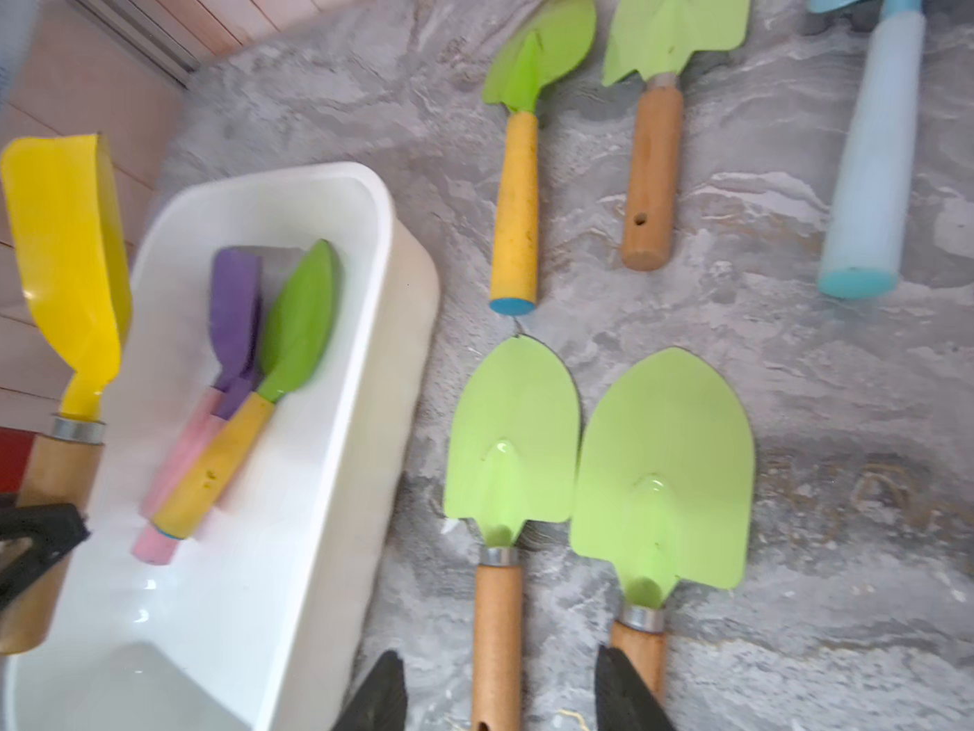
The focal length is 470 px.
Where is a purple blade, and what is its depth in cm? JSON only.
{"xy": [233, 302], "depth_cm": 34.2}
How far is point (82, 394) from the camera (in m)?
0.18
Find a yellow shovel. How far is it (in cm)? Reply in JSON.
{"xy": [53, 172], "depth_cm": 17.3}
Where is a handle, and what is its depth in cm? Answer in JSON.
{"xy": [516, 206], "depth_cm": 24.8}
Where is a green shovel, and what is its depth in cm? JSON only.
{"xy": [664, 491], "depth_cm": 20.0}
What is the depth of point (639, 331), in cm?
23.1
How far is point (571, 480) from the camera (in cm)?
22.5
